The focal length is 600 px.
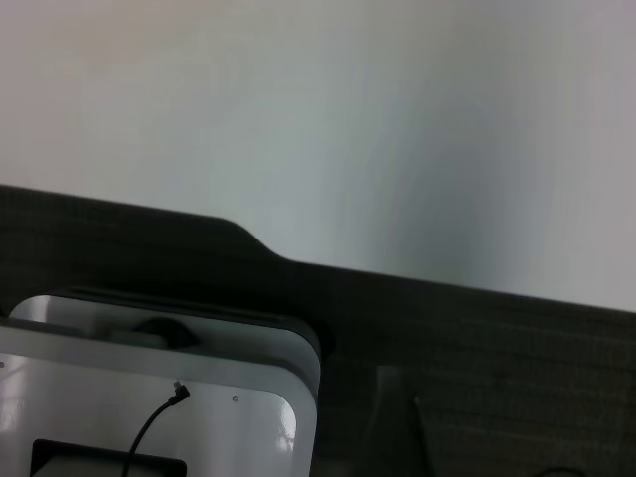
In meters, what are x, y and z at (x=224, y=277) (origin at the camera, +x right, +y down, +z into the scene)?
(-0.175, 0.068, 1.196)

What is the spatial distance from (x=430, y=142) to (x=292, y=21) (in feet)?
0.449

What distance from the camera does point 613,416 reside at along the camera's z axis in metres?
1.206

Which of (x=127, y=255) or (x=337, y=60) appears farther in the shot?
(x=127, y=255)

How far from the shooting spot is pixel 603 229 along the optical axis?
0.464m

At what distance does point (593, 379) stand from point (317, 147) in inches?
38.43

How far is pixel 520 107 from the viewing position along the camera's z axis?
45.4cm

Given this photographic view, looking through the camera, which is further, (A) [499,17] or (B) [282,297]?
(B) [282,297]

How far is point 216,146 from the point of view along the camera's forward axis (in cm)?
46.4

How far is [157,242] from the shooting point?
119.2cm

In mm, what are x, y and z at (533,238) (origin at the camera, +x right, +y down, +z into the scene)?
(169, -4, 466)

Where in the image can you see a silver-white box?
(159,398)

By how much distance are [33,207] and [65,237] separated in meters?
0.082

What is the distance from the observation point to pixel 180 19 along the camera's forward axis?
453mm

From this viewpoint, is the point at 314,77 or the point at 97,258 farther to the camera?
the point at 97,258

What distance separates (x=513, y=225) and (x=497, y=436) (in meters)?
0.877

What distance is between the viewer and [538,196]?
0.462 m

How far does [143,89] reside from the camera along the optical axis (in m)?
0.461
